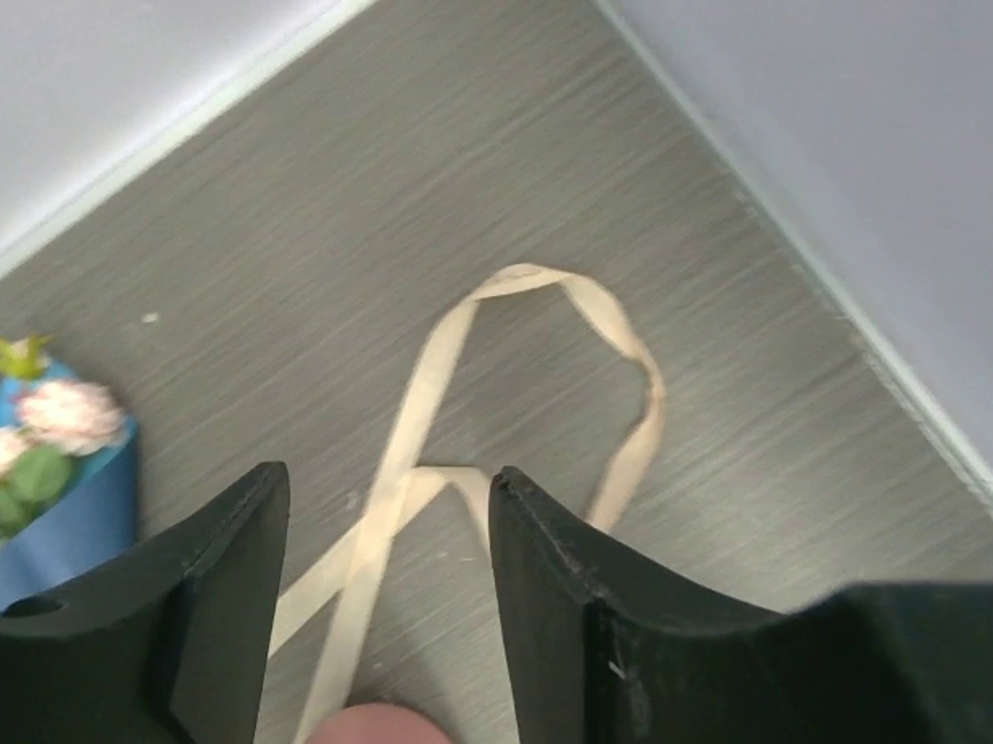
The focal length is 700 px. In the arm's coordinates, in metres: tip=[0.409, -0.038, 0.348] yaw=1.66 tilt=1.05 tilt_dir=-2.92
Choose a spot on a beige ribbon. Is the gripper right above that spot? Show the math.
Beige ribbon: pixel (347, 572)
Where the gripper would land: (504, 498)
Offset right in the image ≈ -0.108 m
Offset up in the image ≈ -0.050 m
Image right, in the arm's axes = (cos(yaw), sin(yaw)) = (cos(1.66), sin(1.66)) = (-0.089, 0.996)
Image up, in the arm's axes = (-sin(yaw), cos(yaw)) = (-0.996, -0.089)
Move = offset right × image right + offset up × image up = -0.108 × (-0.089, 0.996) + (-0.050) × (-0.996, -0.089) = (0.059, -0.103) m
Target = tip + move = (0.409, -0.038) + (0.059, -0.103) = (0.468, -0.141) m
Distance to move = √(0.059² + (-0.103)²) = 0.119 m
Lined up (within 0.02 m)? 0.119 ≥ 0.02, so no
